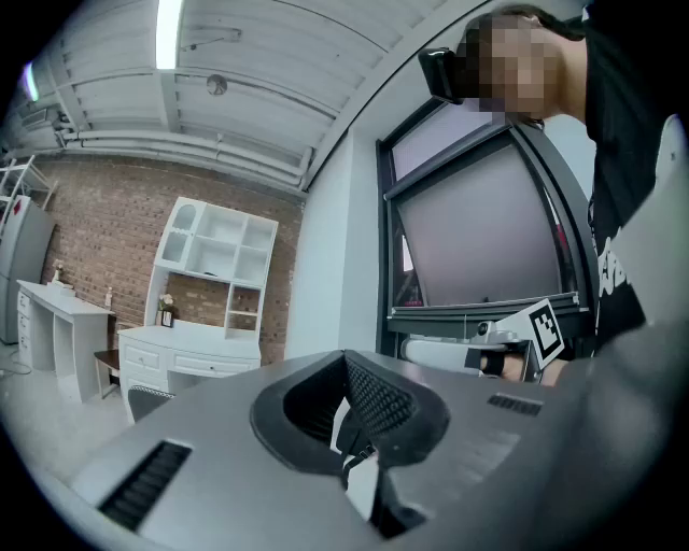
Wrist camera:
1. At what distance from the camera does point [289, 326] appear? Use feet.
5.3 feet
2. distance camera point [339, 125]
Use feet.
3.9 feet
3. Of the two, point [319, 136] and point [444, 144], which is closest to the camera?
point [444, 144]
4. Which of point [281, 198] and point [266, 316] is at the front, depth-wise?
point [266, 316]
